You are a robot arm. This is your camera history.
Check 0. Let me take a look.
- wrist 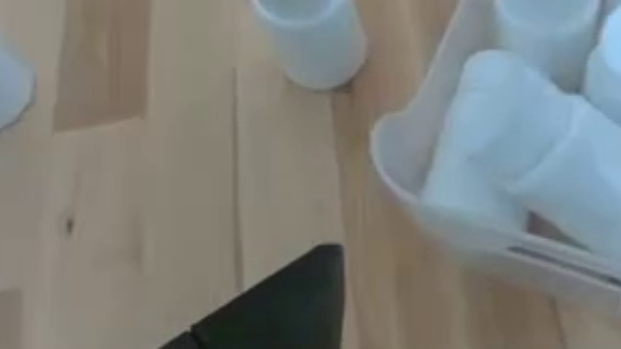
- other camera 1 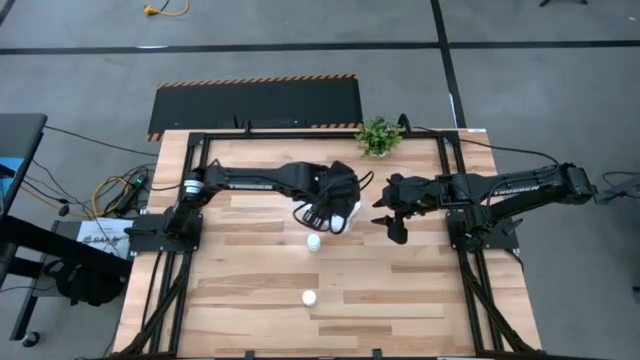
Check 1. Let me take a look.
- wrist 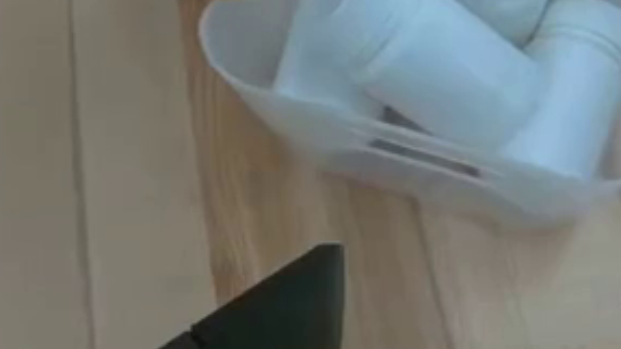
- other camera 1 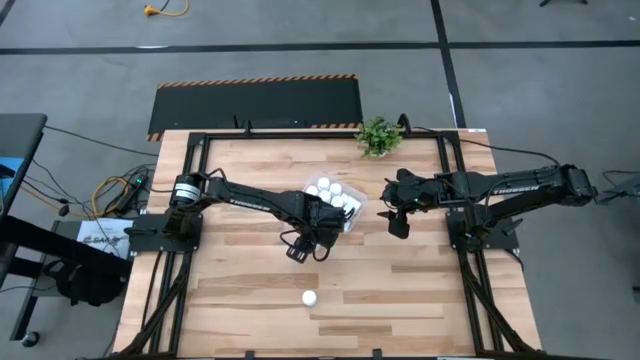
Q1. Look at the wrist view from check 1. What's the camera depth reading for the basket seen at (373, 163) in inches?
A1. roughly 10.4 in

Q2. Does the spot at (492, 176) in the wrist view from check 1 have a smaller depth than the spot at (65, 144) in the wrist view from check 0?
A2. yes

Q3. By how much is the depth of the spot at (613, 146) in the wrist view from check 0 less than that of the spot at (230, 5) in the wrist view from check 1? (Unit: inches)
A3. 3.4 in

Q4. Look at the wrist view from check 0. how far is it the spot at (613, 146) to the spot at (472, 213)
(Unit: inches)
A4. roughly 2.2 in

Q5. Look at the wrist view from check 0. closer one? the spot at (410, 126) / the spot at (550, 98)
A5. the spot at (550, 98)

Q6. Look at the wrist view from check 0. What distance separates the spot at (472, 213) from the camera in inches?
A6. roughly 9.6 in

